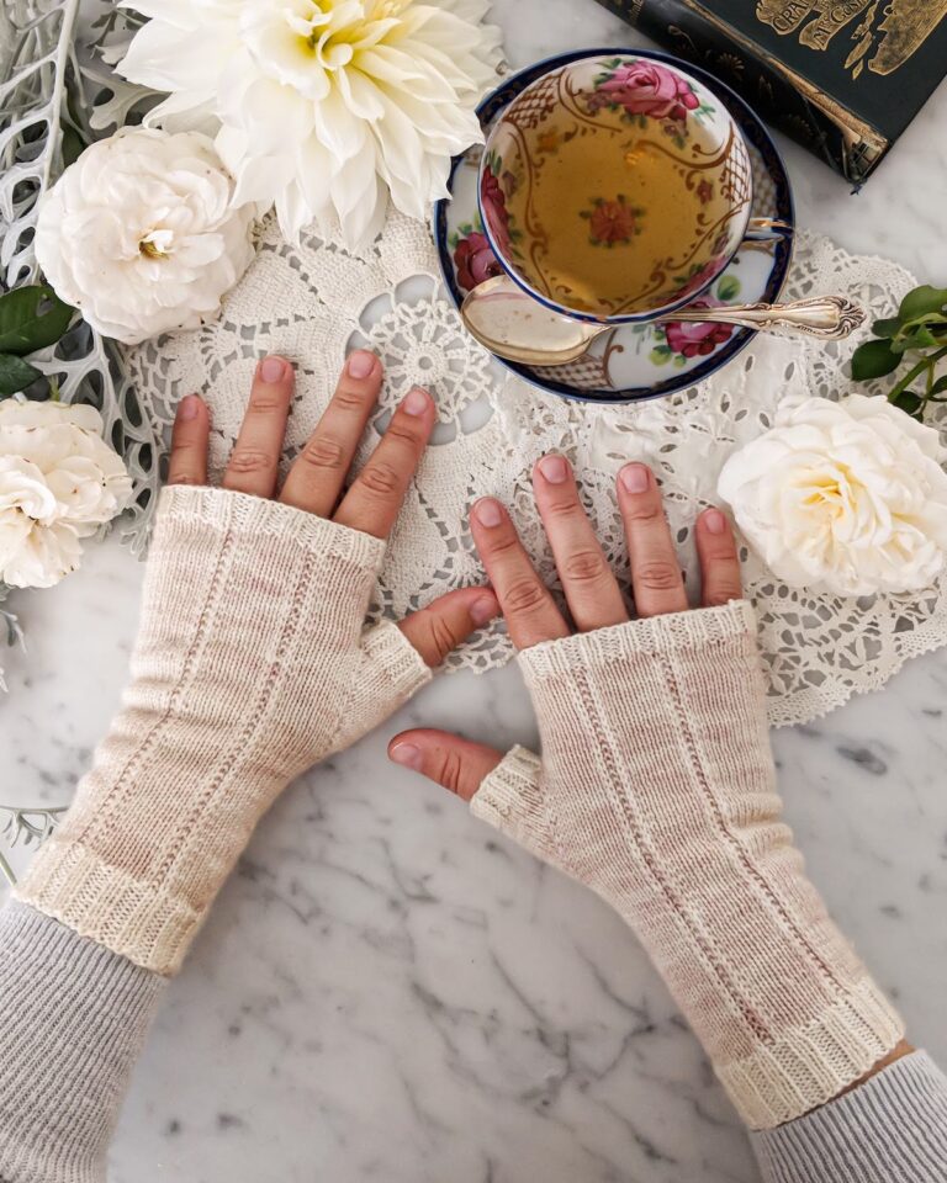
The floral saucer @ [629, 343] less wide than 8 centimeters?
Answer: no
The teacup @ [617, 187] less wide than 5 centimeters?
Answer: no
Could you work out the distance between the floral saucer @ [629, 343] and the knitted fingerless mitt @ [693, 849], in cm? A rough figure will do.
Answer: 19 centimeters
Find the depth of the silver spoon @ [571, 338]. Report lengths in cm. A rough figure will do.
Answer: 53 centimeters
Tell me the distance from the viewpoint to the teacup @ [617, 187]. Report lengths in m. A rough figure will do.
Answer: 0.52 meters
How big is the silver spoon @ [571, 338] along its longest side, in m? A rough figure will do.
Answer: 0.15 meters
